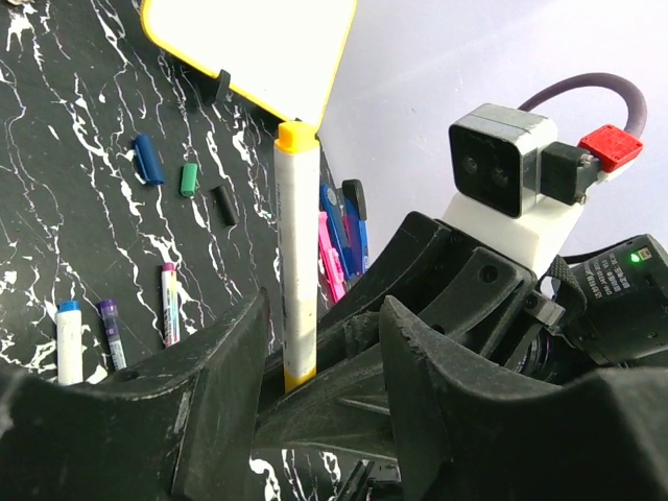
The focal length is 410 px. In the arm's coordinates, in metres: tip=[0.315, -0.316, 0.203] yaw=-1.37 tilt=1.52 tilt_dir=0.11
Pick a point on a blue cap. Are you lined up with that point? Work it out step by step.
Blue cap: pixel (70, 305)
Spot straight below the gripper: (31, 380)
Gap right in the image ≈ 0.001 m
Gap up in the image ≈ 0.045 m
Image right, in the arm's axes = (cos(yaw), sin(yaw)) = (cos(-1.37), sin(-1.37)) = (0.199, -0.980)
Image up, in the arm's axes = (-sin(yaw), cos(yaw)) = (0.980, 0.199)
Move = gap right × image right + gap up × image up = 0.001 × (0.199, -0.980) + 0.045 × (0.980, 0.199) = (0.044, 0.008) m
New position = tip + move = (0.315, -0.316) + (0.044, 0.008) = (0.359, -0.308) m
Length of the move = √(0.044² + 0.008²) = 0.045 m
Lined up (within 0.02 m)? 0.045 ≥ 0.02, so no
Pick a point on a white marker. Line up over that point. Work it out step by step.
White marker: pixel (295, 146)
Spot straight below the gripper: (31, 380)
Gap right in the image ≈ -0.053 m, ignoring height (the point only appears right of the landing spot because of the viewpoint)
Gap up in the image ≈ 0.019 m
Image right, in the arm's axes = (cos(yaw), sin(yaw)) = (cos(-1.37), sin(-1.37)) = (0.199, -0.980)
Image up, in the arm's axes = (-sin(yaw), cos(yaw)) = (0.980, 0.199)
Move = gap right × image right + gap up × image up = -0.053 × (0.199, -0.980) + 0.019 × (0.980, 0.199) = (0.008, 0.056) m
New position = tip + move = (0.315, -0.316) + (0.008, 0.056) = (0.323, -0.260) m
Length of the move = √(0.008² + 0.056²) = 0.057 m
Already lined up (within 0.02 m)? 0.057 ≥ 0.02, so no
